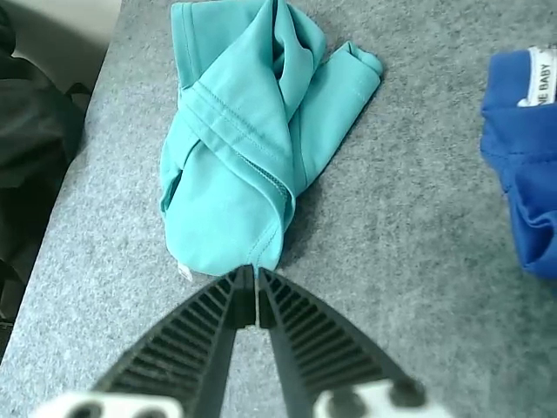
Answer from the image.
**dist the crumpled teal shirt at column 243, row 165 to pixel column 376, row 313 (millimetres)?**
116

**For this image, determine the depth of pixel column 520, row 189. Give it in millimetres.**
168

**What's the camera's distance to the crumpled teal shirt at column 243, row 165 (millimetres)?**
245

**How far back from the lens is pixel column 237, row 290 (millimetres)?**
117

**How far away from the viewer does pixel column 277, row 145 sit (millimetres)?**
245

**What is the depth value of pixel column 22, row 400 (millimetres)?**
346

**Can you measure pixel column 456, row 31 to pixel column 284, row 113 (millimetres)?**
114

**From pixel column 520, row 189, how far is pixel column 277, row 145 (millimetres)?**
133

